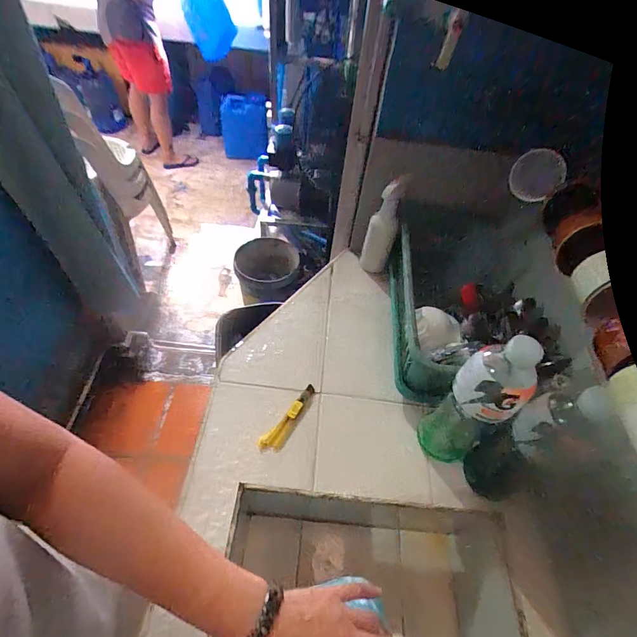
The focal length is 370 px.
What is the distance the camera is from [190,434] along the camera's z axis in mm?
1452

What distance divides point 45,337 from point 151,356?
14.59 inches

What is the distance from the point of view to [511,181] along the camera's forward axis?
617mm

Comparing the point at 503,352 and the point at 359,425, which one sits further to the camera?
the point at 359,425

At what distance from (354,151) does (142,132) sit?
81.65 inches

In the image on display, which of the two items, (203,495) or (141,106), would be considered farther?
(141,106)

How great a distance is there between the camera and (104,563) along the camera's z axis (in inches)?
12.17

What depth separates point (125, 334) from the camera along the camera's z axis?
152.4 centimetres

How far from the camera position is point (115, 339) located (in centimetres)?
149.7

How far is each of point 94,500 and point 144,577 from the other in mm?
77

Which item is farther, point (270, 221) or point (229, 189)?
point (229, 189)

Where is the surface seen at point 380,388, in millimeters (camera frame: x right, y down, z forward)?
(119, 134, 709)

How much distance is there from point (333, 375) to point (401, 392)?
136mm

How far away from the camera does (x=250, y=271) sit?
1.70 meters

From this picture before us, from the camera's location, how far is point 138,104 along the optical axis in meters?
2.28

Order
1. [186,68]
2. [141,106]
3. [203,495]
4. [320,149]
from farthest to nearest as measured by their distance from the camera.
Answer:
[141,106]
[186,68]
[320,149]
[203,495]

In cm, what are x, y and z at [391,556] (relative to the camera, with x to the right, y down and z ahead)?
(14.7, 48.1, 75.0)

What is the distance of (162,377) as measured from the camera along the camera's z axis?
5.015ft

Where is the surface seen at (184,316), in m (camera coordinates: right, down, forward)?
(-0.658, -0.008, 1.829)

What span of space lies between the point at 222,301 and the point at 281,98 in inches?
45.04

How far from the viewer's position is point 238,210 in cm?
241.1

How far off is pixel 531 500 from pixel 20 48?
1.30m

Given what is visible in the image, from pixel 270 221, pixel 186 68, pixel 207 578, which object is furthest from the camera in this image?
pixel 186 68
